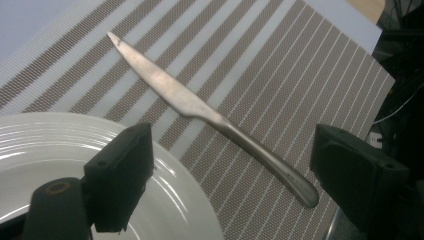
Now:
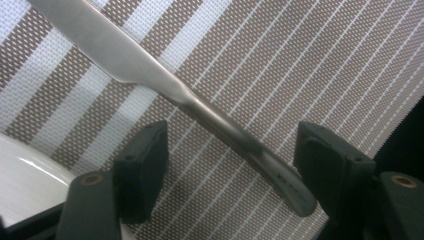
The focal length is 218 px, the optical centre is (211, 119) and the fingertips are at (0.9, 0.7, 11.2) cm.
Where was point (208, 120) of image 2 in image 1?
[238, 138]
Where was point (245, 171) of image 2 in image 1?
[264, 174]
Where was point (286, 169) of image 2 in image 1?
[293, 171]
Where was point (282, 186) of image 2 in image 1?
[292, 184]
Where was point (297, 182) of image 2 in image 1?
[302, 179]
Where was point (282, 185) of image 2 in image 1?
[292, 183]
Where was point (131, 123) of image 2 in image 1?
[190, 141]
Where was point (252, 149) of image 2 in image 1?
[268, 157]
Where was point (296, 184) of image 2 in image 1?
[302, 181]
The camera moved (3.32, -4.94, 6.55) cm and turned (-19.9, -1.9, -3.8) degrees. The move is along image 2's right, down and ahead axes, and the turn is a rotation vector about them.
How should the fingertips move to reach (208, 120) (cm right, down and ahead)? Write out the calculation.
Same point in image 1: (238, 138)
Lens distortion: small
Without the rotation = (238, 138) rotated by (19.9, 1.9, 3.8) degrees = (248, 63)
Disparity in y = 63 - 120 = -57 px
Pixels from centre = 63 - 119 = -56 px
Depth = (focal length * move down - pixels from centre * move ahead) / disparity = (218 * (-4.94) - (-56) * 6.55) / (-57) = (-1076.92 - (-366.8)) / (-57) = -710.12 / (-57) = 12.5 cm
Right of the camera = (x - centre x) * depth / focal length = (208 - 211) * 12.5 / 218 = -0.2 cm
Down from the camera = (y - centre y) * depth / focal length = (120 - 119) * 12.5 / 218 = 0.1 cm
From the fingertips = (right, down, depth) - fingertips = (-0.2, 0.1, 12.5) - (0.9, 0.7, 11.2) = (-1.1, -0.6, 1.3) cm
Between the fingers? maybe
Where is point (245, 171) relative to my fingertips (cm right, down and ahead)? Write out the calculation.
Same point in image 1: (264, 174)
Lens distortion: small
Without the rotation = (264, 174) rotated by (19.9, 1.9, 3.8) degrees = (269, 101)
Disparity in y = 101 - 171 = -70 px
Pixels from centre = 101 - 119 = -18 px
Depth = (focal length * move down - pixels from centre * move ahead) / disparity = (218 * (-4.94) - (-18) * 6.55) / (-70) = (-1076.92 - (-117.9)) / (-70) = -959.02 / (-70) = 13.7 cm
Right of the camera = (x - centre x) * depth / focal length = (245 - 211) * 13.7 / 218 = 2.1 cm
Down from the camera = (y - centre y) * depth / focal length = (171 - 119) * 13.7 / 218 = 3.3 cm
From the fingertips = (right, down, depth) - fingertips = (2.1, 3.3, 13.7) - (0.9, 0.7, 11.2) = (1.2, 2.6, 2.5) cm
Between the fingers? no
